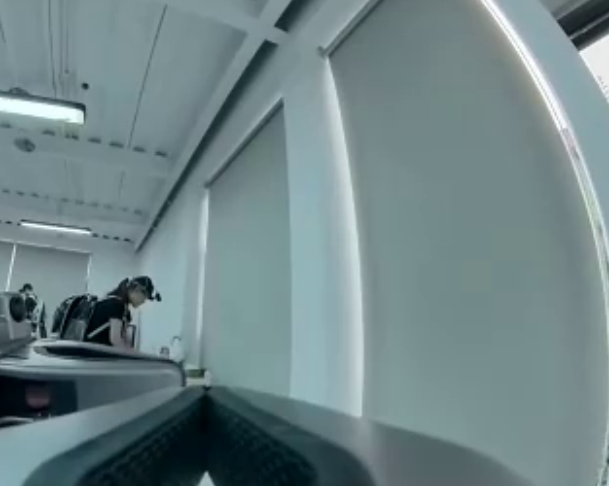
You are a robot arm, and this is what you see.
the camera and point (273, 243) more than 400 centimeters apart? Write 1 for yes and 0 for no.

0

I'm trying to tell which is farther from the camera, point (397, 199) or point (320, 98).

Point (320, 98) is further away.

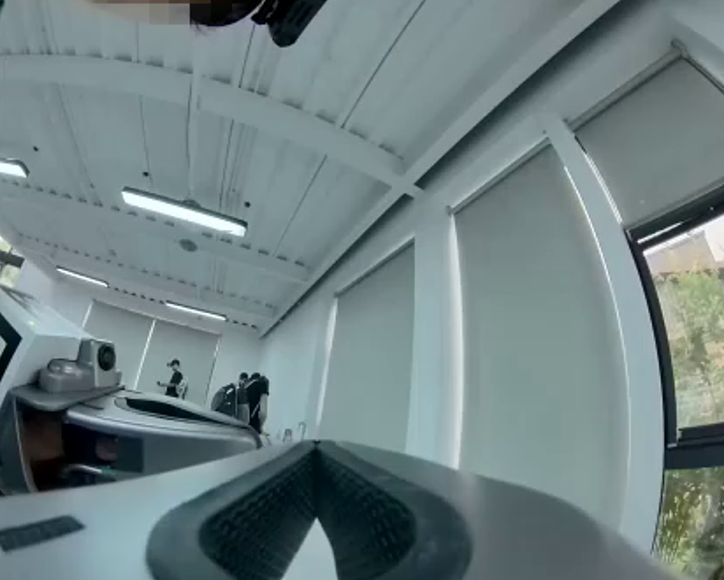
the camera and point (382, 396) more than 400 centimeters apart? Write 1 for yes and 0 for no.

0

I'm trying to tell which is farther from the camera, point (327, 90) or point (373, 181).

Point (373, 181) is further away.

